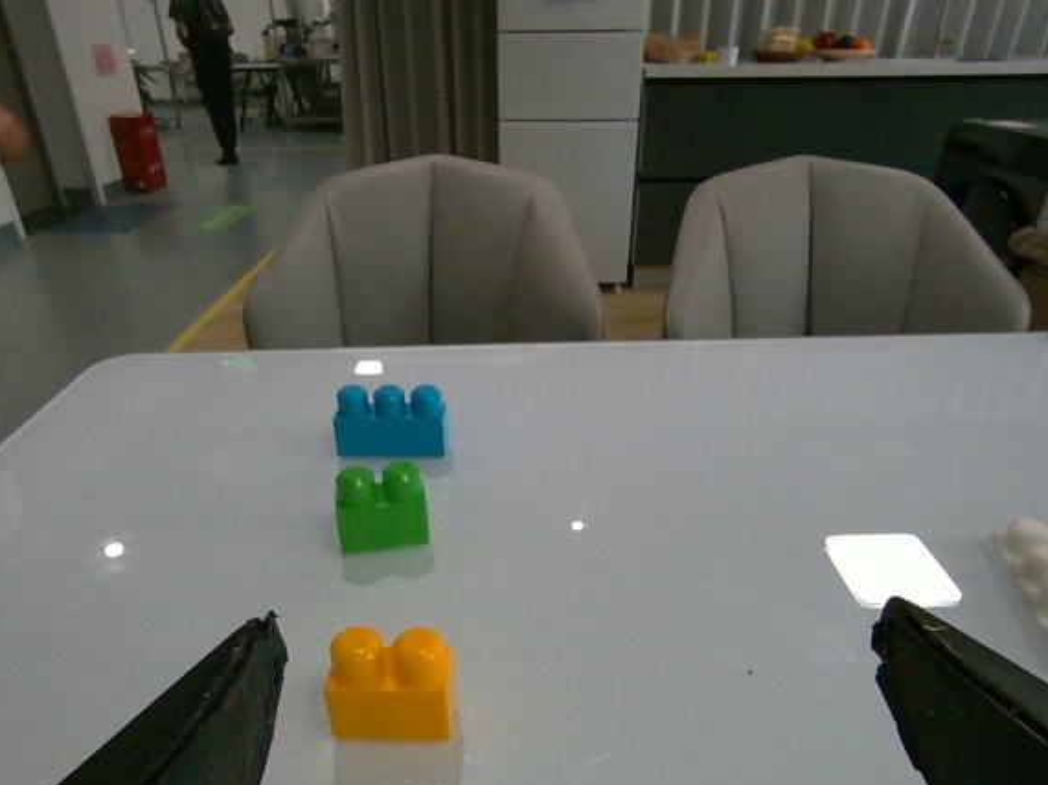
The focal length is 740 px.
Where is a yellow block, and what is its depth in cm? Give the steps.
Location: (392, 682)
Opposite edges: (326, 684), (453, 684)
Span in the image = 453 − 326 = 127 px
Real span ≈ 6.4 cm
Distance from the camera = focal length × real span / span in the image = 740 × 6.4 / 127 = 37.3 cm
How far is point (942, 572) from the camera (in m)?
0.49
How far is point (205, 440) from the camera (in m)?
0.69
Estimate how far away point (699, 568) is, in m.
0.51
